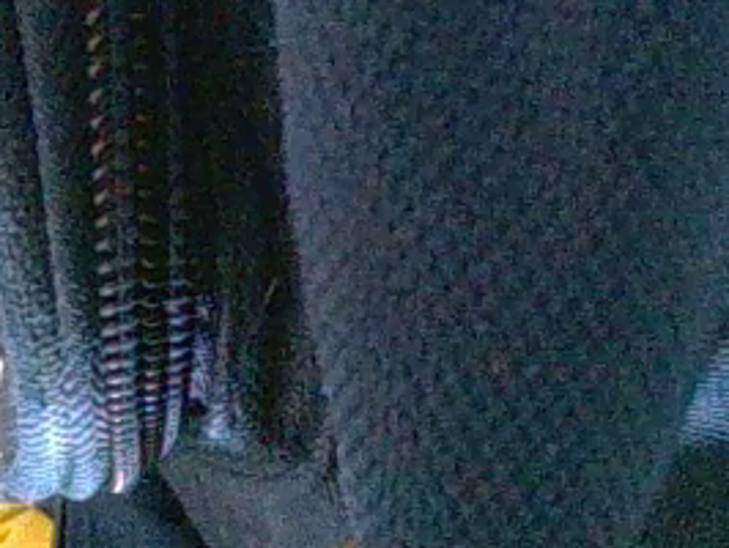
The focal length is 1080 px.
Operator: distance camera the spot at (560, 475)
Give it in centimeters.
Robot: 6.5
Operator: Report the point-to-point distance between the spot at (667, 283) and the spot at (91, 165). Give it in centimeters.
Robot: 5.7
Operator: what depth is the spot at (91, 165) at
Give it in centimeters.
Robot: 10.0
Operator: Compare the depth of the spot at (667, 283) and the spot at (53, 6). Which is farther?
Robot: spot at (53, 6)
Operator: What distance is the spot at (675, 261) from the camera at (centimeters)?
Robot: 6.5
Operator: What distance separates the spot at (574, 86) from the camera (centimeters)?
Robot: 6.2
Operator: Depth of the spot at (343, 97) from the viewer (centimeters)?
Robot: 6.4
